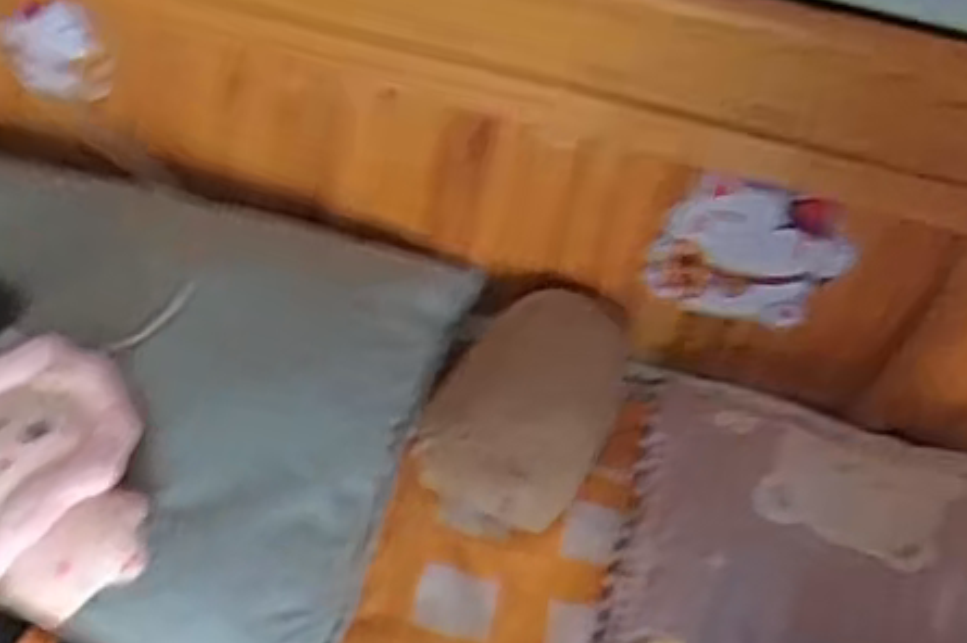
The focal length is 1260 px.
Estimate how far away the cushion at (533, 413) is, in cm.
107.9
